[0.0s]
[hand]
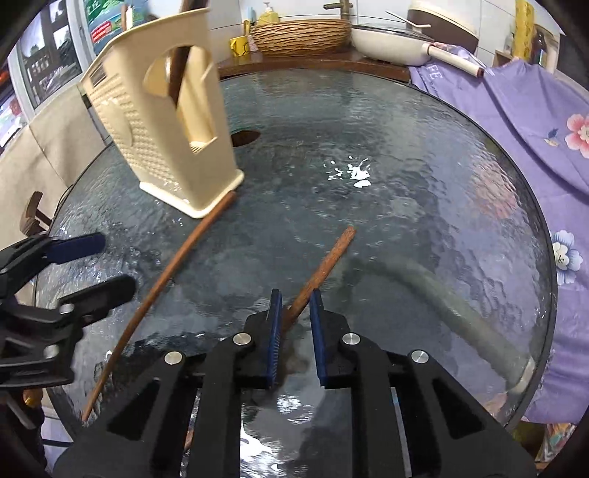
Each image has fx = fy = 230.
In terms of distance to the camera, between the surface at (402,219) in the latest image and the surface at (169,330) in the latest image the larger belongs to the surface at (402,219) in the latest image.
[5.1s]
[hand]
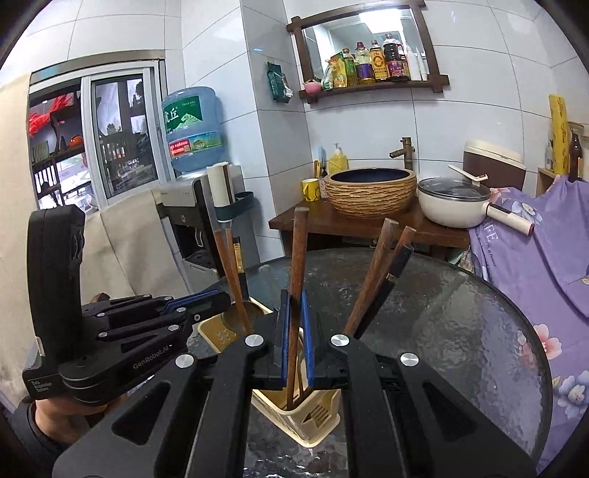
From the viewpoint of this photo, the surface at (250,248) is 1.137 m away.
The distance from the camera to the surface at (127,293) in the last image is 0.866 m.
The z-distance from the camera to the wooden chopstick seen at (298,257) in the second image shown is 0.117 m.
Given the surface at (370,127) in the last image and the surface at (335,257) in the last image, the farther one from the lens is the surface at (370,127) in the last image.
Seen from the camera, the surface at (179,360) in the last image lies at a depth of 0.061 m.
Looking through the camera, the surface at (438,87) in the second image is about 0.685 m away.
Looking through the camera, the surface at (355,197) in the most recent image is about 0.753 m away.
